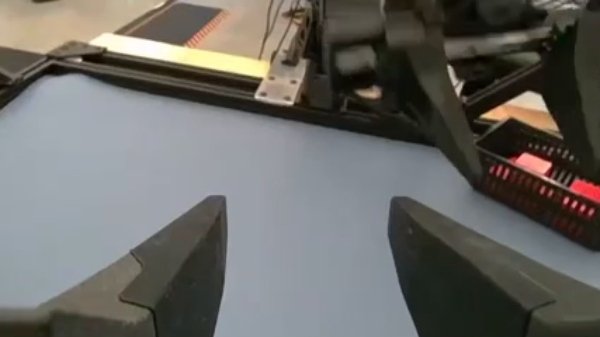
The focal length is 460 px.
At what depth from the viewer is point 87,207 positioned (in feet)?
1.290

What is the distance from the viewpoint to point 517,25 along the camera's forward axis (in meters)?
0.260

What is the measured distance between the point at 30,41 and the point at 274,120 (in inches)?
109.85

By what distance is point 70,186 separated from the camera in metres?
0.412

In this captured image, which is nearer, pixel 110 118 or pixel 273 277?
pixel 273 277

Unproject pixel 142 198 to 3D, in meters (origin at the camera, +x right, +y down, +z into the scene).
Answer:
(-0.147, 0.028, 0.415)

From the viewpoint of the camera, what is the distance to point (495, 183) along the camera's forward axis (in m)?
0.493

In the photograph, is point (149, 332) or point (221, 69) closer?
point (149, 332)

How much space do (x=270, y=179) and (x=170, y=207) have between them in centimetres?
10.9

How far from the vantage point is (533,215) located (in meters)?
0.480

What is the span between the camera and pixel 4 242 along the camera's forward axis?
347mm

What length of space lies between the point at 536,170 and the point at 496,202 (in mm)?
50

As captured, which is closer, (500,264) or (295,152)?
(500,264)

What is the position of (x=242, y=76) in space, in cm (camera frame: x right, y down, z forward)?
(-8.1, -12.9, 62.9)

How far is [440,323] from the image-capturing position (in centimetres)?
8.4

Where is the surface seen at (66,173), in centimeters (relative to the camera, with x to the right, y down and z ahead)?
(-22.7, 0.5, 42.6)

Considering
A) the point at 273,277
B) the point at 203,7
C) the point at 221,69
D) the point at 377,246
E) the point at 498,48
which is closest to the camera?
the point at 498,48

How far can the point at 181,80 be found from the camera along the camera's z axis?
600mm

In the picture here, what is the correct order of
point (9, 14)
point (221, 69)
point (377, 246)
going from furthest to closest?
point (9, 14) → point (221, 69) → point (377, 246)

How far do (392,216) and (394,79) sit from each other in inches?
6.76

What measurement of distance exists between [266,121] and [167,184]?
175 millimetres

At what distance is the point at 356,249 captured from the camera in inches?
16.01

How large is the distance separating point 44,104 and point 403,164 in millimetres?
432
